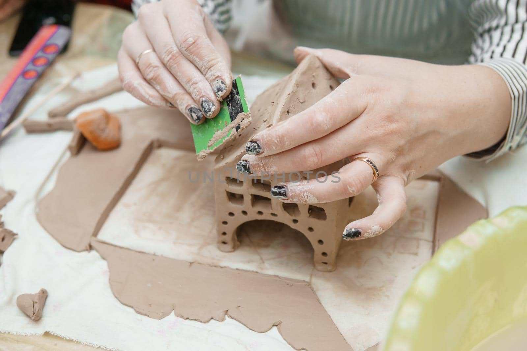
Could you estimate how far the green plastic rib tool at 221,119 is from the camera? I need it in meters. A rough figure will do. 0.42m
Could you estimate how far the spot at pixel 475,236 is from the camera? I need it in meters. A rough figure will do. 0.35m
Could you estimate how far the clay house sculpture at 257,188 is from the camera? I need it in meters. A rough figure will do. 0.43m
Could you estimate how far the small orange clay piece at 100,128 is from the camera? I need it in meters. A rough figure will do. 0.53m
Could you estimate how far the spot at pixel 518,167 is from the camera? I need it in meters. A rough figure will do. 0.49m
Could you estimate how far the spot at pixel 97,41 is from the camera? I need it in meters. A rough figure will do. 0.67m
